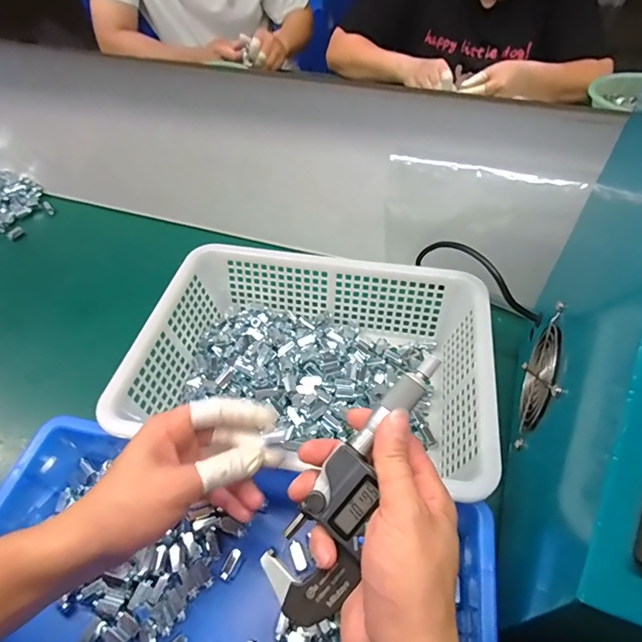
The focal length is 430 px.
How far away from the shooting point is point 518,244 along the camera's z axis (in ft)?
1.34

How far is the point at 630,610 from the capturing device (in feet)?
0.60

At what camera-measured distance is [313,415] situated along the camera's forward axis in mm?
401

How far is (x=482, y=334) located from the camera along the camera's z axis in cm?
39.4

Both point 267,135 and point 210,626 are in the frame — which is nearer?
point 210,626

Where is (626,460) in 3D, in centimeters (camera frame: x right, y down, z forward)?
(13.7, 6.3, 19.3)

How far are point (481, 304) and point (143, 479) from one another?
0.32 m

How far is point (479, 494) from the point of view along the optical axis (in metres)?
0.30

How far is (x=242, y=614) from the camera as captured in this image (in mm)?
321

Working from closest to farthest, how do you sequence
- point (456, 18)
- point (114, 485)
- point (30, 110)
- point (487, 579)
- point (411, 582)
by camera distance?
1. point (411, 582)
2. point (114, 485)
3. point (487, 579)
4. point (30, 110)
5. point (456, 18)

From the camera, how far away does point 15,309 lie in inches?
21.54

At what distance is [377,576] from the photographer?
19.9 cm

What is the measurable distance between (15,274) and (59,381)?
20.6 cm

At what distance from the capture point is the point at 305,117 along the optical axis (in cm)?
47.3

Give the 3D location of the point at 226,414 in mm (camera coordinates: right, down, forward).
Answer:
(-66, 65, 298)

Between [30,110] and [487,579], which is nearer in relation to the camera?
[487,579]

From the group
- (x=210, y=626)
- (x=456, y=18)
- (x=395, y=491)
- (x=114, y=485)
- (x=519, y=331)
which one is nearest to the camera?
(x=395, y=491)

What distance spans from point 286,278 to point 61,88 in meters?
0.51

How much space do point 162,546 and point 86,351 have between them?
0.28 m

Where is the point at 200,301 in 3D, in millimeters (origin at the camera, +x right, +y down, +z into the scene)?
(-134, -21, 478)

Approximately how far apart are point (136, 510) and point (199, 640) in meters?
0.14

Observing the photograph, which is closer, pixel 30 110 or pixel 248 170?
pixel 248 170

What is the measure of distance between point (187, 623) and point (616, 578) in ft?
0.93
